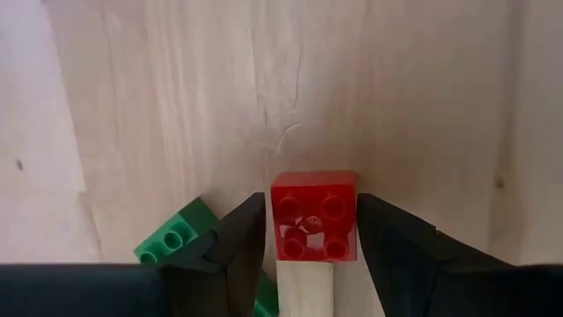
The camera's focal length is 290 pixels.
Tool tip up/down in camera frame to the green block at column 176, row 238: down
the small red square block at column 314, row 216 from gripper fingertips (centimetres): 0.6
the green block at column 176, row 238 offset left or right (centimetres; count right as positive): -5.6
